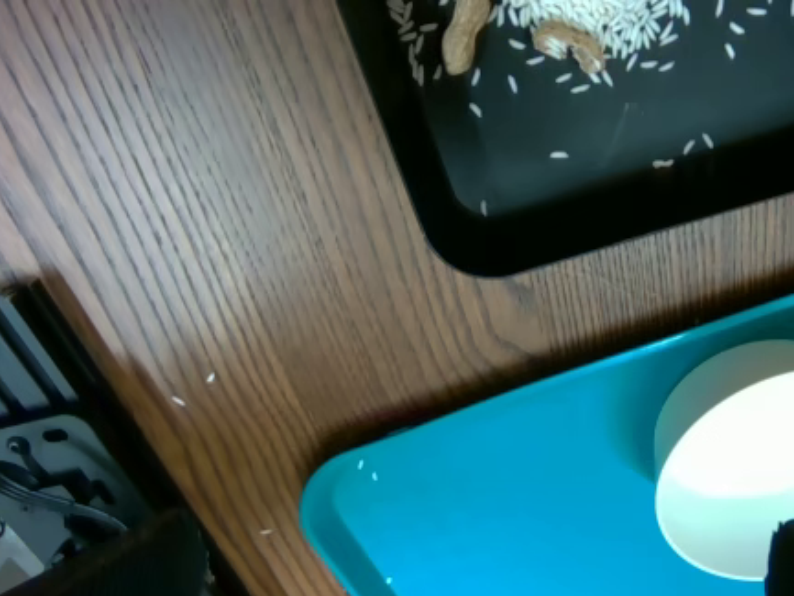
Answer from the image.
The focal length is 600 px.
The z-distance from the camera to the teal tray at (479, 523) is 32.8 cm.
The left/right displacement of the teal tray at (479, 523) relative to the tool tip is 0.4 cm to the left.
